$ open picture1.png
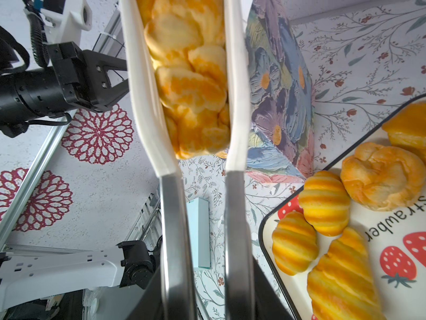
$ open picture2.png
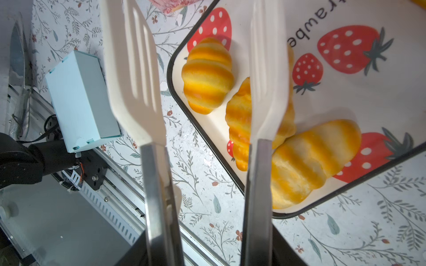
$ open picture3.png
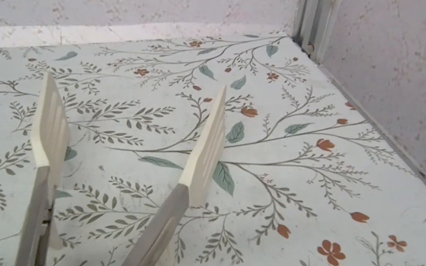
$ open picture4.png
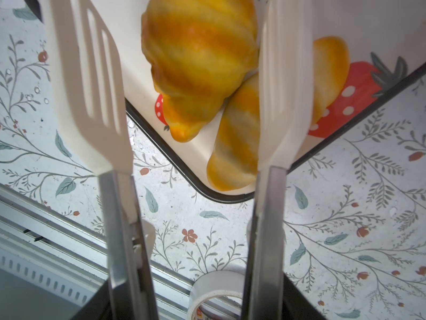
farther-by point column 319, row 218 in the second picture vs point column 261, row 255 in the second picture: 6 in
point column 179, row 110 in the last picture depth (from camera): 5 in
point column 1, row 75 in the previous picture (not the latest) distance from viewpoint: 14 in
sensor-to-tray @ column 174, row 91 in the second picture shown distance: 9 in
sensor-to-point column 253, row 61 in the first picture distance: 8 in
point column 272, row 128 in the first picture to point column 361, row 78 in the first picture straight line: 10 in
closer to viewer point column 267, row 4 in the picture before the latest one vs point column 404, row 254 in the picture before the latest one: Point column 404, row 254 in the picture before the latest one
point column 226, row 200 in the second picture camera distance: 9 in
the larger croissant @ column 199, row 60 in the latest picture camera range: 4 in
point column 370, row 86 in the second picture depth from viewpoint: 6 in
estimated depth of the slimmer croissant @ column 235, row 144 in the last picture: 5 in
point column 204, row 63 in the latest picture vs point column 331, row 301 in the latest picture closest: Point column 204, row 63 in the latest picture
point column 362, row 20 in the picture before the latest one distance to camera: 17 in
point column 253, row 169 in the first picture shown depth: 13 in
